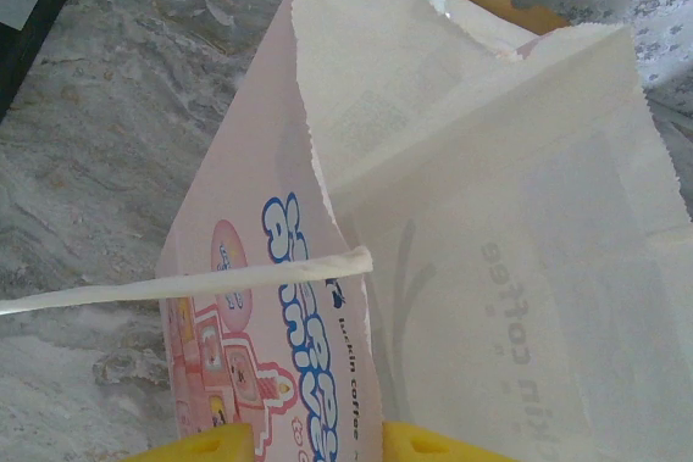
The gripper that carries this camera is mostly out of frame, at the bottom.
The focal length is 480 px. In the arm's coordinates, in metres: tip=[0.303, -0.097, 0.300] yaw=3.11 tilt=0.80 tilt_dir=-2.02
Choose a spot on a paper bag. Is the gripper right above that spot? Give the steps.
Paper bag: at (491, 154)
Where the gripper would land: (309, 448)
Gap right in the image ≈ 0.083 m
Gap up in the image ≈ 0.097 m
Image right, in the arm's axes = (cos(yaw), sin(yaw)) = (cos(3.11), sin(3.11)) = (-1.000, 0.032)
Image up, in the arm's axes = (-sin(yaw), cos(yaw)) = (-0.032, -1.000)
Move = gap right * image right + gap up * image up = 0.083 * (-1.000, 0.032) + 0.097 * (-0.032, -1.000) = (-0.086, -0.094) m
Goal = tip + move = (0.303, -0.097) + (-0.086, -0.094) = (0.217, -0.191) m
Length of the move = sqrt((-0.086)^2 + (-0.094)^2) = 0.127 m
Lined up (within 0.02 m)? 0.127 >= 0.02, so no
